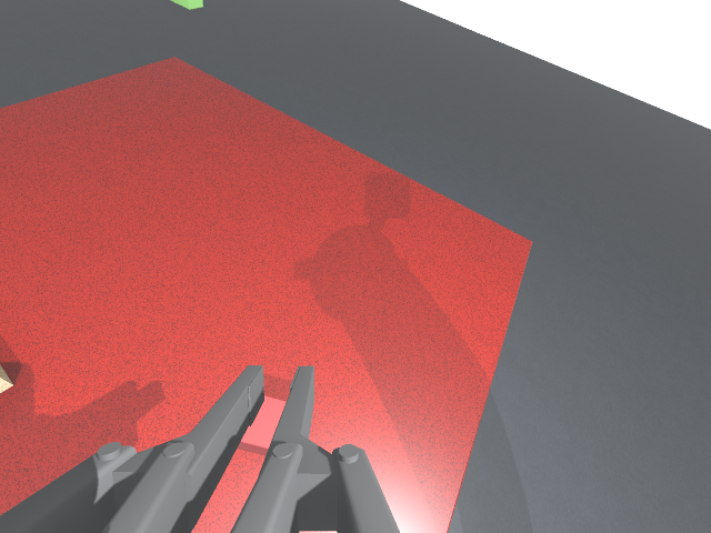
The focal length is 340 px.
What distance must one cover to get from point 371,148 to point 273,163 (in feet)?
4.32

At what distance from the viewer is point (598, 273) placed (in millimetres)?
1593

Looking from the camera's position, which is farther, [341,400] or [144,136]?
[144,136]

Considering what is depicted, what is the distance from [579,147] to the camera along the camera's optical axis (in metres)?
2.40

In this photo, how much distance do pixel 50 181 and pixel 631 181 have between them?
2.90 metres

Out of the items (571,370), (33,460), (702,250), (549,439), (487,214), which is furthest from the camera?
(702,250)

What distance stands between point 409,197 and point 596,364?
44.07 inches

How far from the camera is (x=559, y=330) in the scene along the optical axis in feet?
4.38

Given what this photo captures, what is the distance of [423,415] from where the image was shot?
41.2 centimetres

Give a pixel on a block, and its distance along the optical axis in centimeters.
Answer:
(262,426), 32.9 centimeters

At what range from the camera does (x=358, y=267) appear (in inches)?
21.01

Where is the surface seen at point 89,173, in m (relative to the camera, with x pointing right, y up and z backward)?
(-0.426, 0.148, -0.540)

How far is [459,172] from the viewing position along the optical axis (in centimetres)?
188.5

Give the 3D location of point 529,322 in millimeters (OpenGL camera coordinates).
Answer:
(684, -221, -1329)

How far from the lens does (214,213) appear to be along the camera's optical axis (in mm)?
542

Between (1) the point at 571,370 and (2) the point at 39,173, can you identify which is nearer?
(2) the point at 39,173

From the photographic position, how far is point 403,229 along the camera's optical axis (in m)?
0.61

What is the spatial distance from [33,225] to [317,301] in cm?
40.2
